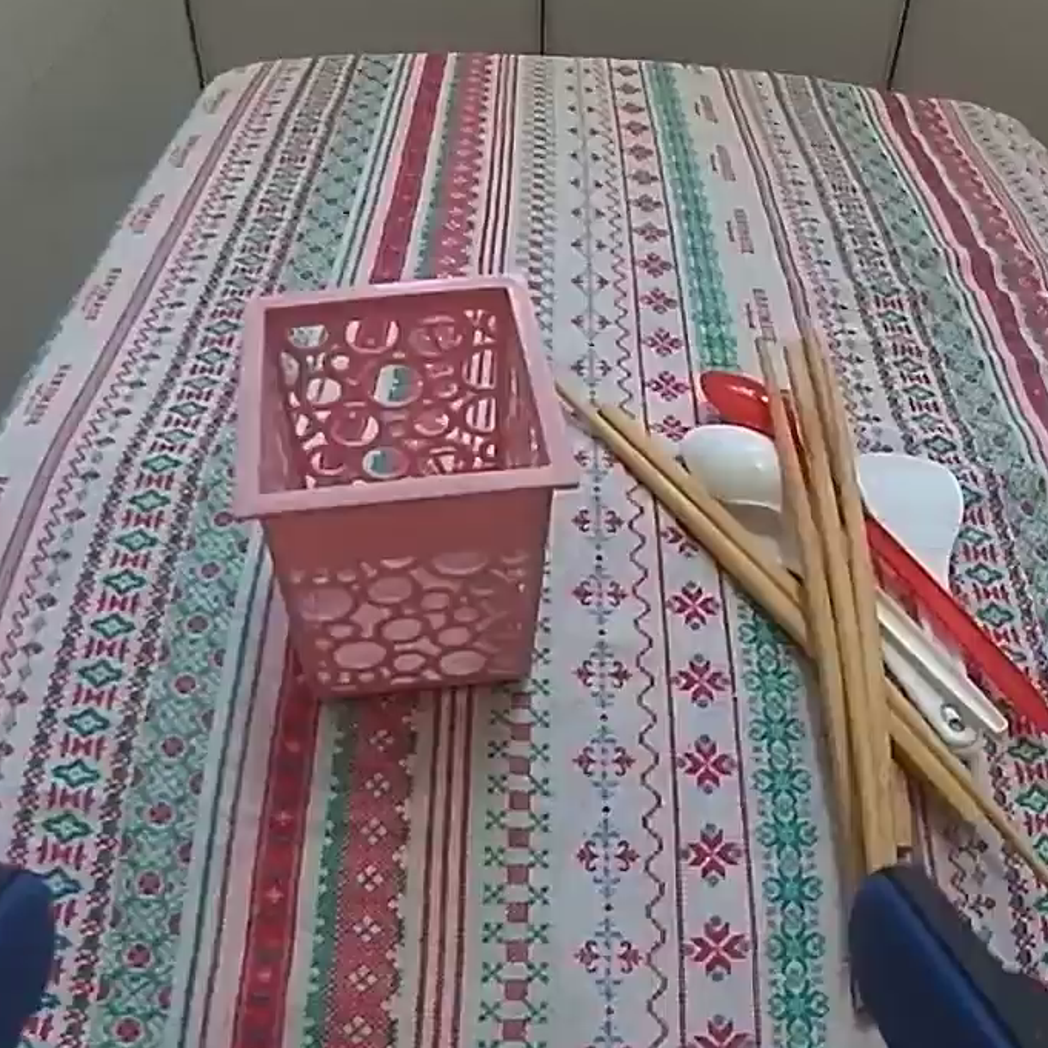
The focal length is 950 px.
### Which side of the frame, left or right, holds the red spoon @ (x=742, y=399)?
Right.

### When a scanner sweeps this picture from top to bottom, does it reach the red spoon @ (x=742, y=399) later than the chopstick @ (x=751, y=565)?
No.

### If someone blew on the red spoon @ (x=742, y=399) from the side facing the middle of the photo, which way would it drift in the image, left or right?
Right.

